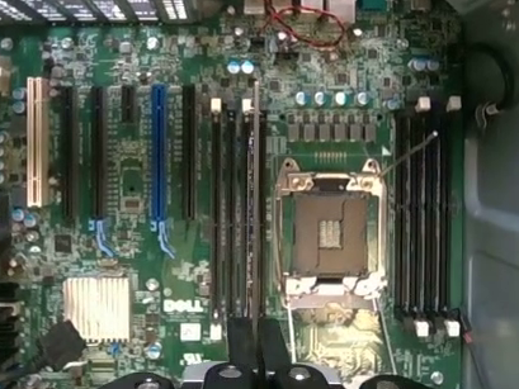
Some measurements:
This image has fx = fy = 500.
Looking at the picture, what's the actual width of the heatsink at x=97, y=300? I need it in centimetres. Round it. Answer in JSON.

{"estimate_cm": 4}

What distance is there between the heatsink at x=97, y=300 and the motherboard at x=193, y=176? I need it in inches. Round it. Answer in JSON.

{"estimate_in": 4}

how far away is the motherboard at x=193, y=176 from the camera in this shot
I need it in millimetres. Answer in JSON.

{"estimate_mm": 338}

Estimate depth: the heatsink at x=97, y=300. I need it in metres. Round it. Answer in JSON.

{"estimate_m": 0.34}

